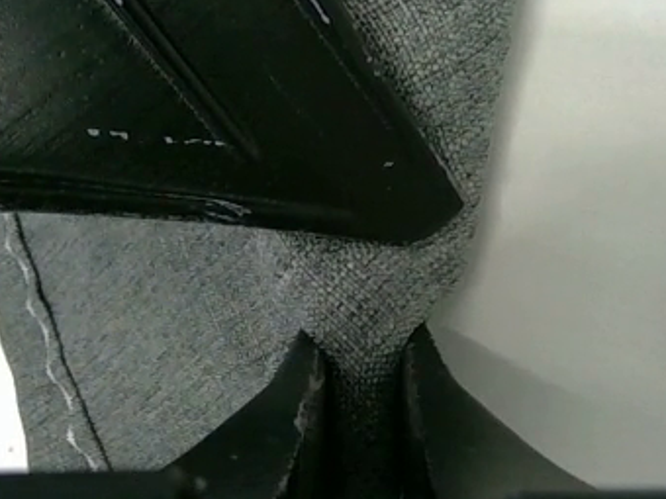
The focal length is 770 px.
**Question:** What's the camera's distance to pixel (578,114)? Use a full sentence.
**Answer:** The estimated depth of pixel (578,114) from the camera is 13.0 centimeters.

**Question:** Pixel (449,4) is how far from the camera? Use a full sentence.
**Answer:** Looking through the camera, pixel (449,4) is about 13.6 centimeters away.

**Question:** Q: distance between pixel (449,4) and pixel (61,437)? Use a full sentence.
**Answer:** From pixel (449,4) to pixel (61,437) it is 17.3 centimeters.

